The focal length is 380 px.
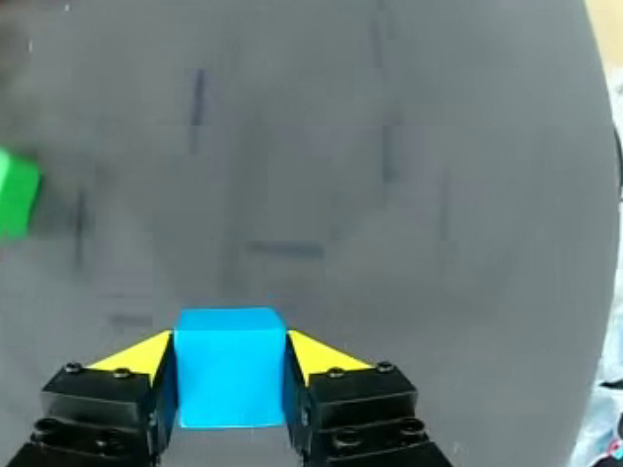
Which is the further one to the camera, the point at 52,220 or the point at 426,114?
the point at 426,114

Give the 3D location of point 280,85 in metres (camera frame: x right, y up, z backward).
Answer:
(-0.012, 0.063, -0.152)

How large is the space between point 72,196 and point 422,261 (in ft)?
0.51

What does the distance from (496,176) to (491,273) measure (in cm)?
4.9

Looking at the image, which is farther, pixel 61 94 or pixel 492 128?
pixel 492 128

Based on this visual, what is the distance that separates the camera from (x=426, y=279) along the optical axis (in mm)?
171

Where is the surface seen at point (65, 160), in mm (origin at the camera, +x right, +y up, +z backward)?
(-101, 29, -131)

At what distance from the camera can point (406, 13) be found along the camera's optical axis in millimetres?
167

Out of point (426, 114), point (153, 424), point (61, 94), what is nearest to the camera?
point (153, 424)

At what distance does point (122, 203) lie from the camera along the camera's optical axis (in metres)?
0.14

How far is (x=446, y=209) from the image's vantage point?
0.566ft

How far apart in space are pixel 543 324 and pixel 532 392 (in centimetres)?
4.5

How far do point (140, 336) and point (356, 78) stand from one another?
146mm

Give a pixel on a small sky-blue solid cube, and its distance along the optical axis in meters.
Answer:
(228, 367), 0.095 meters

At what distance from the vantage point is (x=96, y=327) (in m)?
0.14

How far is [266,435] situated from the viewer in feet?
0.51

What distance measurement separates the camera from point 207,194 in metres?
0.15

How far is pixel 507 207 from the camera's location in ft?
0.60
